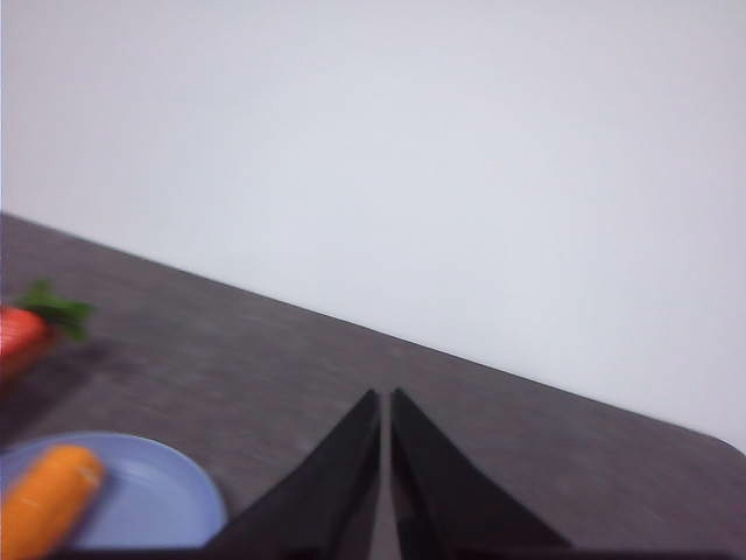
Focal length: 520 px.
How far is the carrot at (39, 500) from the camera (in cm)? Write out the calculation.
True size ≈ 4.9 cm
Opposite edges: (16, 482), (73, 527)
Size in the image = √((73 - 16)² + (527 - 482)²) = 73 px
Depth = focal length · true size / size in the image = 520 · 4.9 / 73 = 34.9 cm
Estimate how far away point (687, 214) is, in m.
0.63
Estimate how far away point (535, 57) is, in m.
0.61
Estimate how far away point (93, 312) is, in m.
0.65
